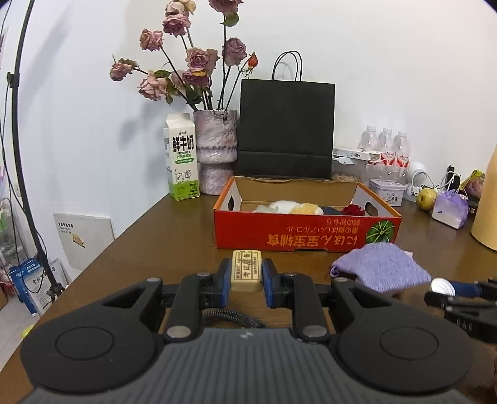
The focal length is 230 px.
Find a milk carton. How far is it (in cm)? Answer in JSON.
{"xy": [180, 131], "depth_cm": 56.8}
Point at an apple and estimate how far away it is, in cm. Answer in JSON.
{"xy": [425, 199], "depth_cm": 54.7}
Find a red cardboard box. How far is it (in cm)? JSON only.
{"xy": [240, 229], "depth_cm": 37.6}
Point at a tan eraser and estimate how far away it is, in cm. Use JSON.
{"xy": [247, 261], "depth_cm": 15.3}
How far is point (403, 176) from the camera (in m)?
0.655
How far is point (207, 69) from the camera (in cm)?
47.4
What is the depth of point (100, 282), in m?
0.290
